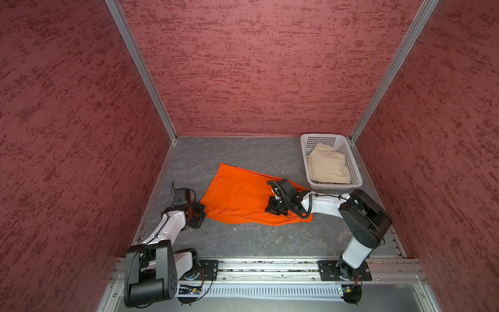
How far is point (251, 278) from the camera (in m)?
0.739
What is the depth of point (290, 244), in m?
0.822
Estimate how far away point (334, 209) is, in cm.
56.3
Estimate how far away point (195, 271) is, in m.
0.695
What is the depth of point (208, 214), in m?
0.897
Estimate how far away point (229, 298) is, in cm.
69.7
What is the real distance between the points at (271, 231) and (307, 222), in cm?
17.6
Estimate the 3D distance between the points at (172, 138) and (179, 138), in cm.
5.9
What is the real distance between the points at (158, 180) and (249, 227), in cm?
60.6
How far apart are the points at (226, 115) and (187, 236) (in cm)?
68.2
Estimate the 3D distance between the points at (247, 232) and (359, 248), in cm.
45.7
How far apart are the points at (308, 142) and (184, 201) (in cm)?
77.0
